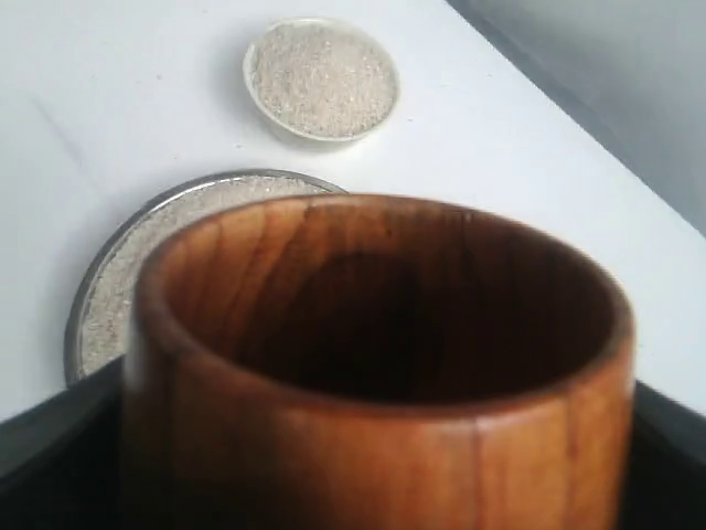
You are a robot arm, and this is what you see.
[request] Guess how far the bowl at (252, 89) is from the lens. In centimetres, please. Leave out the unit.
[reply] 41.8
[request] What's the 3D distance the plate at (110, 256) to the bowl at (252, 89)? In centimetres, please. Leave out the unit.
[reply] 16.1
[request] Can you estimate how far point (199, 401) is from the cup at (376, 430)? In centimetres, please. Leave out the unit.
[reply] 2.1
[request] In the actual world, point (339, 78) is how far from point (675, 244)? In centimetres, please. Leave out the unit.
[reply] 33.8
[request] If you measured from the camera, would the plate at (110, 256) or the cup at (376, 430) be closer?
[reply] cup
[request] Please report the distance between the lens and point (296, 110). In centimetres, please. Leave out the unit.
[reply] 42.4
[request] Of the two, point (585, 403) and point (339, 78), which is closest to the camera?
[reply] point (585, 403)
